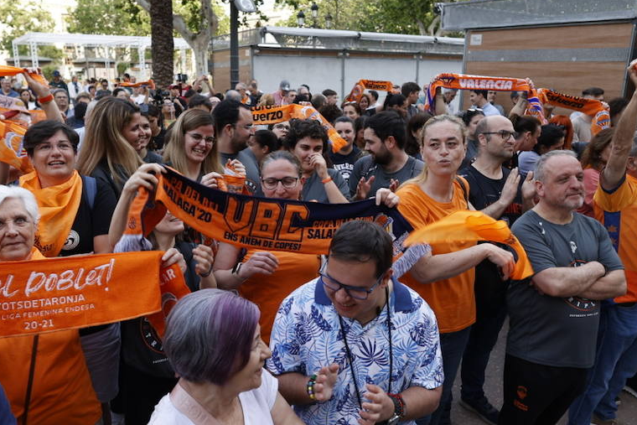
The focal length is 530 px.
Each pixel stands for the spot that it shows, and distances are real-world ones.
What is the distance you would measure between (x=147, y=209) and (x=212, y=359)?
1456 millimetres

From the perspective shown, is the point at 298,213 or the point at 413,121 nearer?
the point at 298,213

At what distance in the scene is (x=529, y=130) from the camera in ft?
18.8

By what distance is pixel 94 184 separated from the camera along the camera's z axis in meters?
3.37

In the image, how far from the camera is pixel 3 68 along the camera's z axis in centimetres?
391

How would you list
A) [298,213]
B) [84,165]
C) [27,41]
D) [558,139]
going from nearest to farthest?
[298,213], [84,165], [558,139], [27,41]

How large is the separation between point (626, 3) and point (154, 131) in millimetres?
11122

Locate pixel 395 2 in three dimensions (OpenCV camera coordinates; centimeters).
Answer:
(410, -1135, 2842)

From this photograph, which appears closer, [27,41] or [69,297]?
[69,297]

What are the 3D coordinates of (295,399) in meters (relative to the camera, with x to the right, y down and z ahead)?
(-0.09, 0.73, 2.06)

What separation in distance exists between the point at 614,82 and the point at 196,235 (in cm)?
1236

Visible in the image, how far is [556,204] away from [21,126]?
362 cm

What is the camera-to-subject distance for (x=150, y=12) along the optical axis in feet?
53.3

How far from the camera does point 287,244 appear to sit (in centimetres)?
302

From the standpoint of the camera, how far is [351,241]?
6.34 ft

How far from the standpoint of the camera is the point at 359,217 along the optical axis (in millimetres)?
3146

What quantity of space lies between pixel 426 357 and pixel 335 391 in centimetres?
40

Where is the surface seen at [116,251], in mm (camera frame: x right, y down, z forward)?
(-1067, 202, 2741)

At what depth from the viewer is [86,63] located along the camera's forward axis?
59.1 metres

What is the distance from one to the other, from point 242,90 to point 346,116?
6084mm

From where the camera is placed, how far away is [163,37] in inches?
632

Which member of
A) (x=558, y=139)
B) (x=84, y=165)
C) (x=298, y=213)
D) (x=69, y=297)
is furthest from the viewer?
(x=558, y=139)

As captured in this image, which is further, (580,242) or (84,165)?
(84,165)
